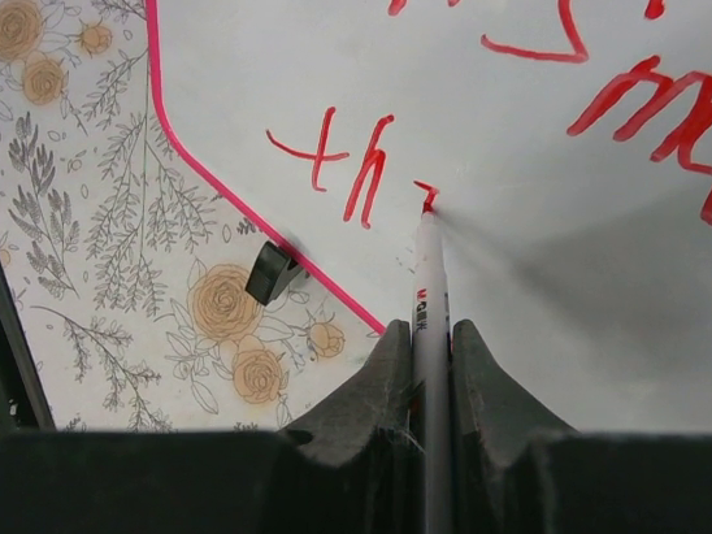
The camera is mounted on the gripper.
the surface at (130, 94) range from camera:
0.33 m.
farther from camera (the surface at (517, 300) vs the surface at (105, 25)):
The surface at (105, 25).
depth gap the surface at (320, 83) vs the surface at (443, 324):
0.05 m.
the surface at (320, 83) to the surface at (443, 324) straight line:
0.10 m.
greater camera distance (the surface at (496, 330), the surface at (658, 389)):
The surface at (496, 330).
